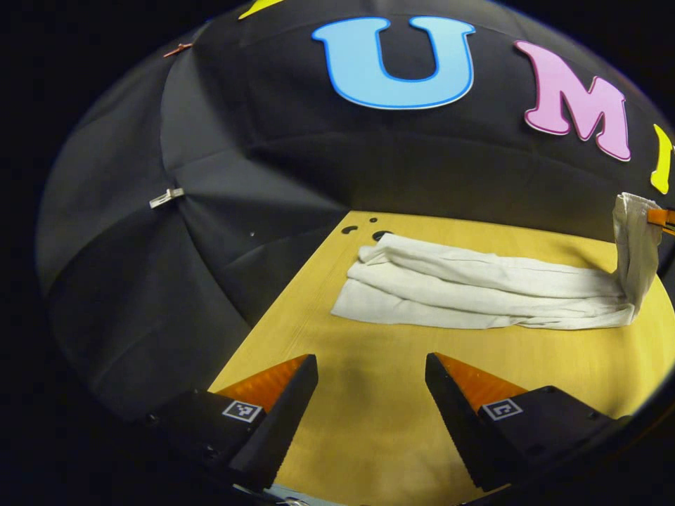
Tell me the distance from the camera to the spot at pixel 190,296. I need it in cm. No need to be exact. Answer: 59 cm.
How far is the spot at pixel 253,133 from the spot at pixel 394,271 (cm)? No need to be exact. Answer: 54 cm.
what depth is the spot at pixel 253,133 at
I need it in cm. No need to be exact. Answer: 50 cm.
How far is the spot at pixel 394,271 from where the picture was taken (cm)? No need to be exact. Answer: 42 cm.
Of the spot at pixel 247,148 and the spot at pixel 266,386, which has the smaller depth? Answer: The spot at pixel 266,386.
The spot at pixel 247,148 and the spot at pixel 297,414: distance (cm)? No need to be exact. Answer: 67 cm.
